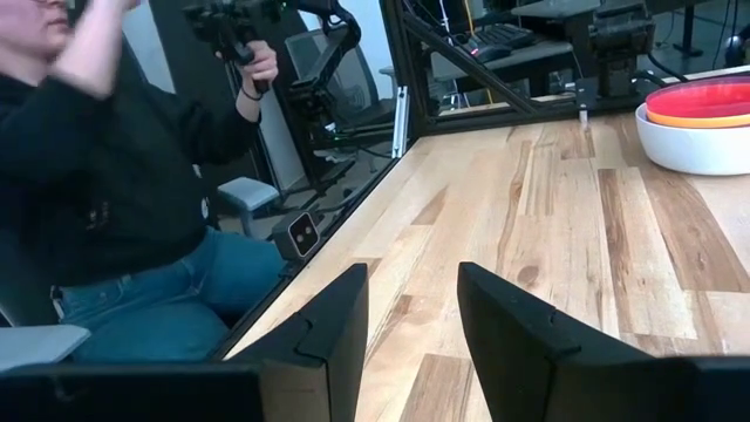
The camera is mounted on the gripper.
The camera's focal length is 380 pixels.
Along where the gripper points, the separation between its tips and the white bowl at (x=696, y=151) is 298 millimetres.
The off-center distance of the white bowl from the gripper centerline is 318 millimetres right.
